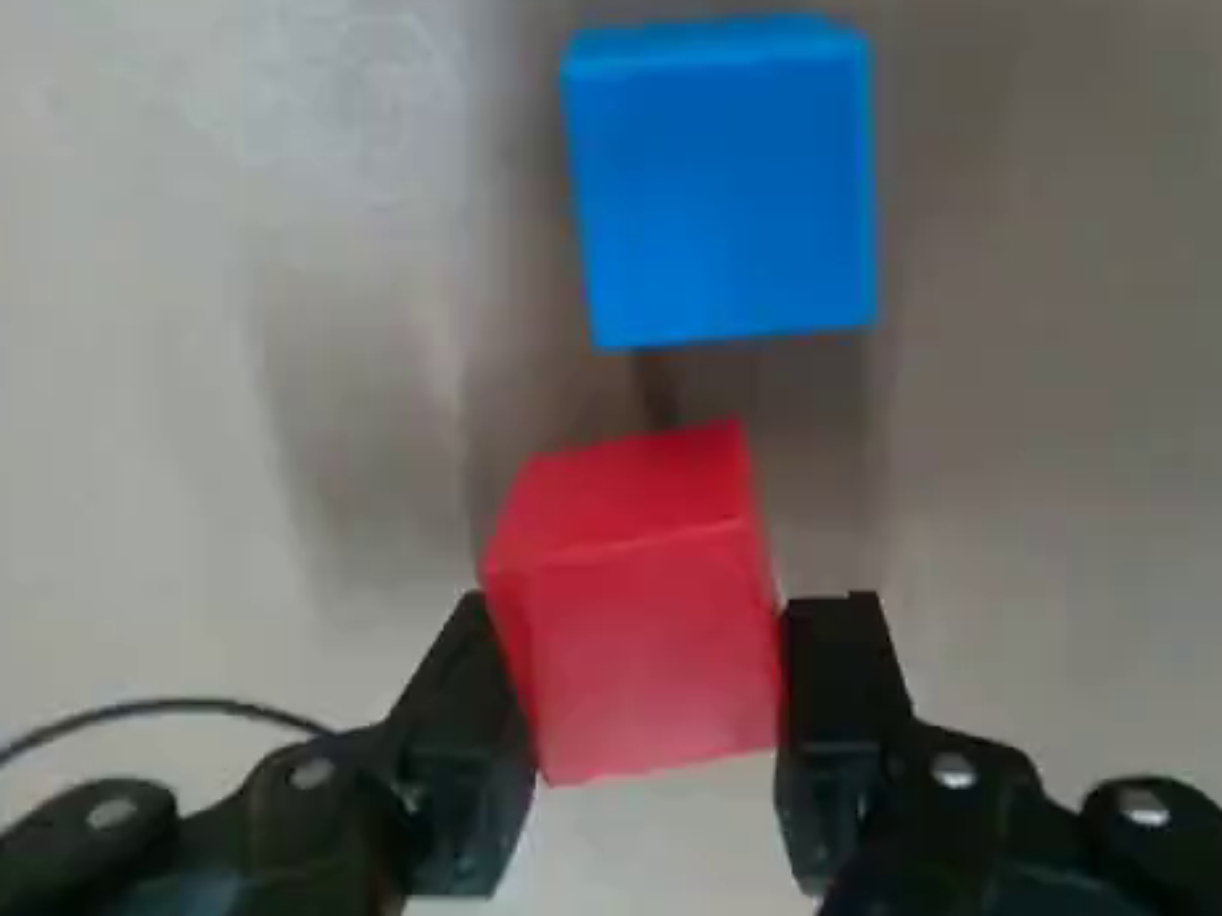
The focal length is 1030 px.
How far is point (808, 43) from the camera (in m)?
0.116
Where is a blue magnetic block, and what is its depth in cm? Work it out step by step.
Location: (719, 133)
Edge pixels: (577, 192), (871, 166)
Size in the image = √((871 − 577)² + (192 − 166)²) = 295 px
Physical size ≈ 3.4 cm
Distance = focal length × physical size ÷ size in the image = 1030 × 3.4 ÷ 295 = 11.9 cm
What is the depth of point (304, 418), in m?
0.160
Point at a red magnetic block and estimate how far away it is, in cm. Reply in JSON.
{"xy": [626, 566], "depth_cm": 12.0}
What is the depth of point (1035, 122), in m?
0.155
